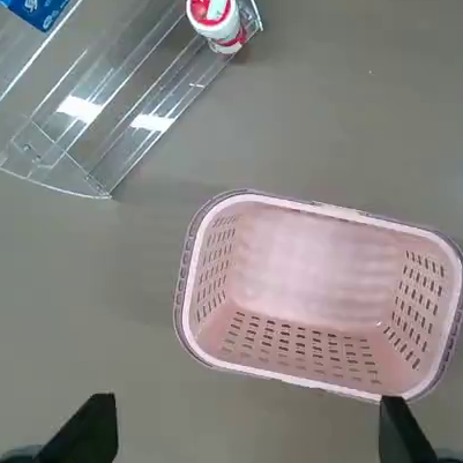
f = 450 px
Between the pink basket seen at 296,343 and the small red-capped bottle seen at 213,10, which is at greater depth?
The pink basket.
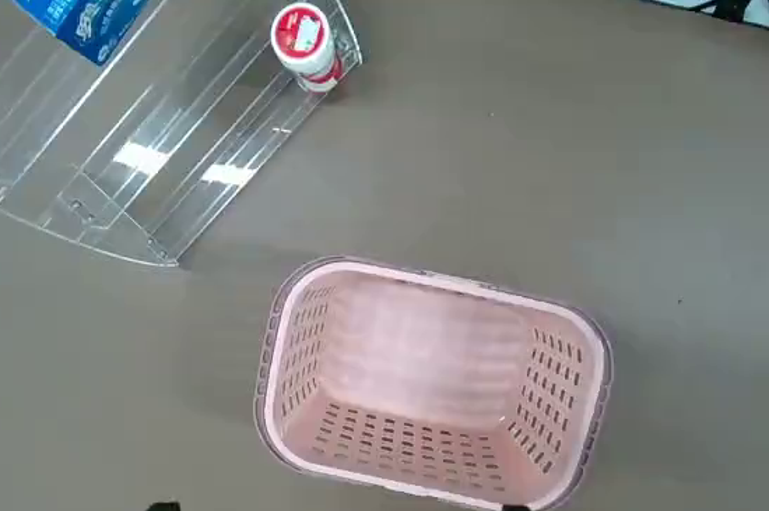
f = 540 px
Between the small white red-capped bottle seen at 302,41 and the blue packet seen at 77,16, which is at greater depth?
The small white red-capped bottle.
